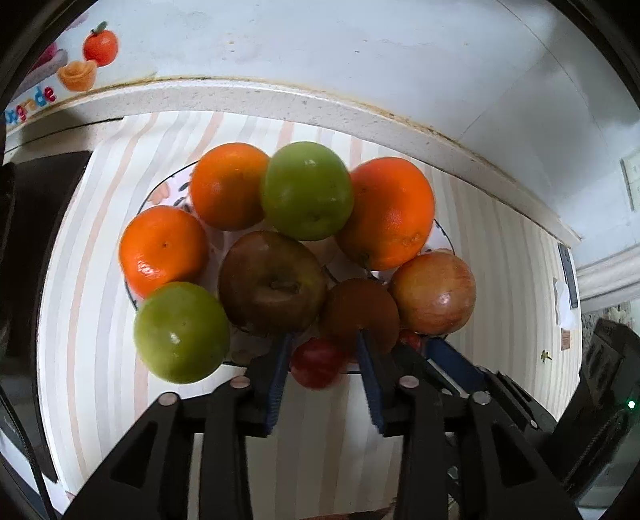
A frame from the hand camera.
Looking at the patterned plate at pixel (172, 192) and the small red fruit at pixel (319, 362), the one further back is the patterned plate.
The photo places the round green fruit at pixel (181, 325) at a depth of 9.0cm.
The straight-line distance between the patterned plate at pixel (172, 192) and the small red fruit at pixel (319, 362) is 16.7cm.
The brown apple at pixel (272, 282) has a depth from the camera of 12.3cm.
